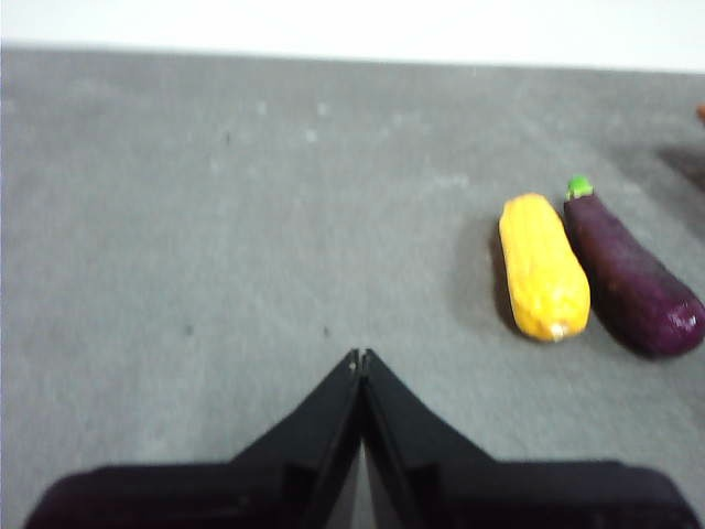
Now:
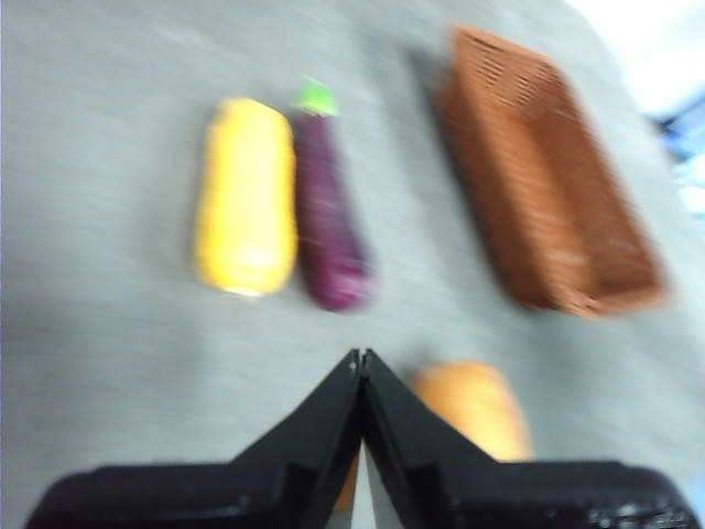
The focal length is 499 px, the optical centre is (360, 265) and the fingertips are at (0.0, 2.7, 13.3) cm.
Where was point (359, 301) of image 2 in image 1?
[689, 334]
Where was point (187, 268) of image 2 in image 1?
[501, 328]
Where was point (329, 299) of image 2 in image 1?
[654, 336]
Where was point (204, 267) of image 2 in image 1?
[517, 316]
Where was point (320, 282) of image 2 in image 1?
[636, 323]
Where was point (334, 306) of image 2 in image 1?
[659, 351]
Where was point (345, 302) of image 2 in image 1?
[673, 338]
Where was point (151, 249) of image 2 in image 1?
[467, 315]
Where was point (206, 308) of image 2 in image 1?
[527, 358]
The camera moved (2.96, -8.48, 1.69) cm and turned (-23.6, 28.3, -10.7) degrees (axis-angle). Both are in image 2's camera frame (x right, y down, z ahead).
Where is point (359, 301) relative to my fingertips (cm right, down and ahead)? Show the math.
In image 1: (689, 334)
Lens distortion: small
Without the rotation = (689, 334) rotated by (23.6, -28.3, 10.7) degrees = (408, 158)
Parallax in y = 158 − 301 = -143 px
Pixels from centre = 158 − 265 = -107 px
Depth = (focal length × move down − pixels from centre × move ahead) / parallax = (499 × (-8.48) − (-107) × 1.69) / (-143) = (-4231.52 − (-180.83)) / (-143) = -4050.69 / (-143) = 28.3 cm
Right of the camera = (x − centre x) × depth / focal length = (359 − 360) × 28.3 / 499 = -0.1 cm
Down from the camera = (y − centre y) × depth / focal length = (301 − 265) × 28.3 / 499 = 2.0 cm
Offset = (right, down, depth) − fingertips = (-0.1, 2.0, 28.3) − (0.0, 2.7, 13.3) = (-0.1, -0.7, 15.0) cm
Between the fingers? no
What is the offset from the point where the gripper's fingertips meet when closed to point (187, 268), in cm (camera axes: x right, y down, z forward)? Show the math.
In image 1: (501, 328)
Lens distortion: small
Without the rotation = (501, 328) rotated by (23.6, -28.3, 10.7) degrees = (253, 117)
Parallax in y = 117 − 268 = -151 px
Pixels from centre = 117 − 265 = -148 px
Depth = (focal length × move down − pixels from centre × move ahead) / parallax = (499 × (-8.48) − (-148) × 1.69) / (-151) = (-4231.52 − (-250.12)) / (-151) = -3981.4 / (-151) = 26.4 cm
Right of the camera = (x − centre x) × depth / focal length = (187 − 360) × 26.4 / 499 = -9.2 cm
Down from the camera = (y − centre y) × depth / focal length = (268 − 265) × 26.4 / 499 = 0.2 cm
Offset = (right, down, depth) − fingertips = (-9.2, 0.2, 26.4) − (0.0, 2.7, 13.3) = (-9.2, -2.5, 13.1) cm
Between the fingers? no
